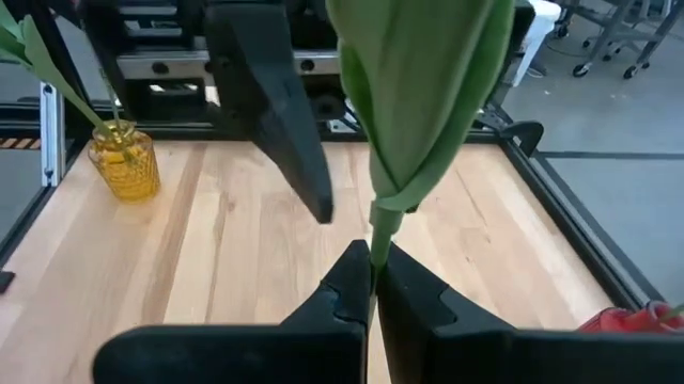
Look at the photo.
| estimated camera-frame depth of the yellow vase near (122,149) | 42.9 cm. |
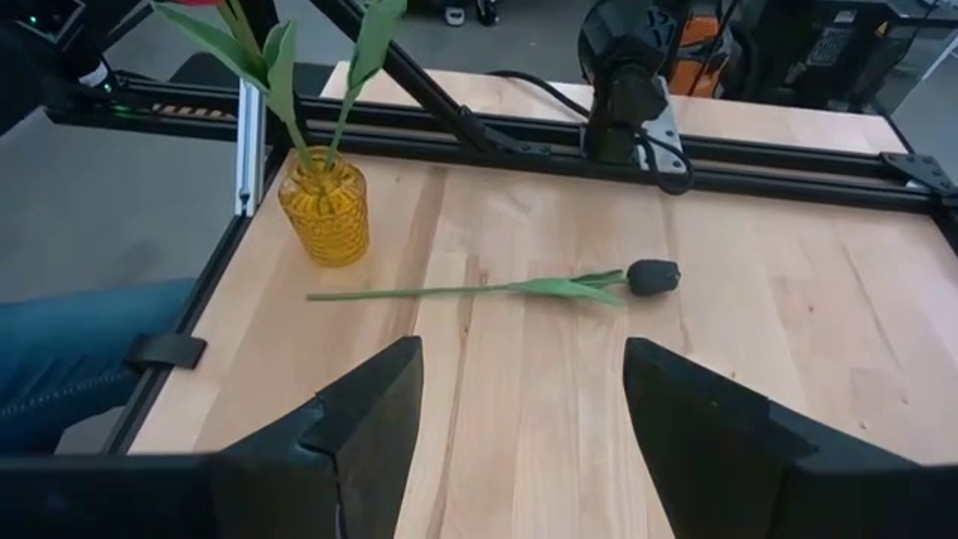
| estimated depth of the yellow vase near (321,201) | 40.2 cm. |
